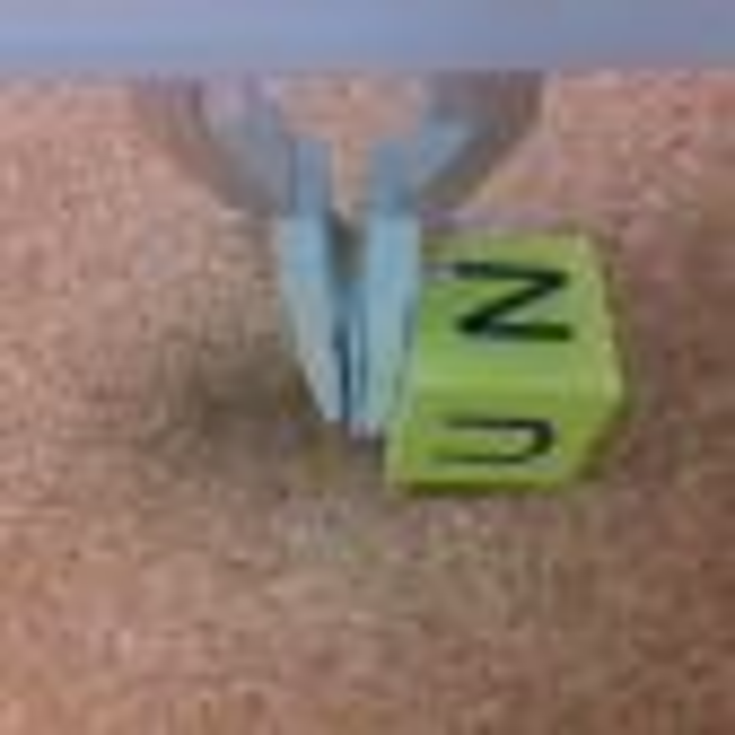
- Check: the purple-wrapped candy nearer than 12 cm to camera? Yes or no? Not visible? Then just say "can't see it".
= can't see it
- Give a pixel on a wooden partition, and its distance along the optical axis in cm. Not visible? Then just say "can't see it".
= can't see it
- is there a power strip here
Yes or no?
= No.
- What is the distance between the camera and the lettered yellow block in cm? No need to be exact. Number only. Not visible? Then just say "can't see it".
= 21
